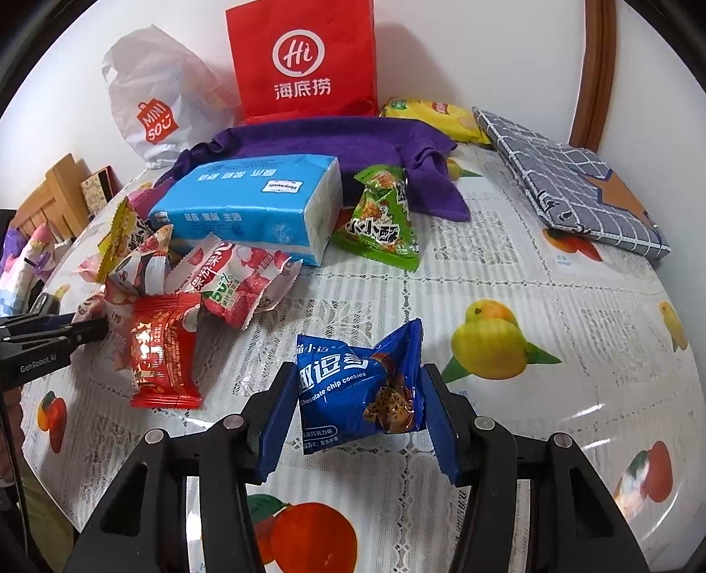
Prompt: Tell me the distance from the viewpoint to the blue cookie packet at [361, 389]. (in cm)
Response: Close to 9.8cm.

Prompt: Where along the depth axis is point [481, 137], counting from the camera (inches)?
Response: Roughly 14.4in from the viewpoint.

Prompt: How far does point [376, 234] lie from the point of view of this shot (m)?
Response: Around 0.197m.

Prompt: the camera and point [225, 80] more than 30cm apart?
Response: Yep.

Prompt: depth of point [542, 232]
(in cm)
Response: The camera is 22.3cm from point [542, 232].

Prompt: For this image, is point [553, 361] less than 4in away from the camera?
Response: Nope.

